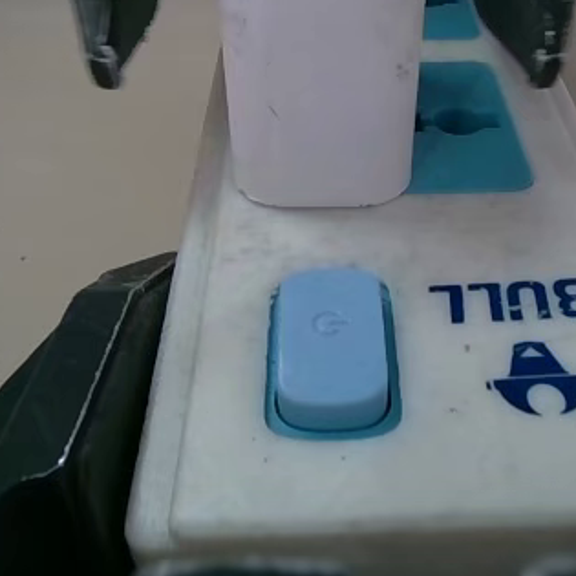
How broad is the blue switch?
0.012 m or so.
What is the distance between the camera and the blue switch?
It's about 0.070 m away.
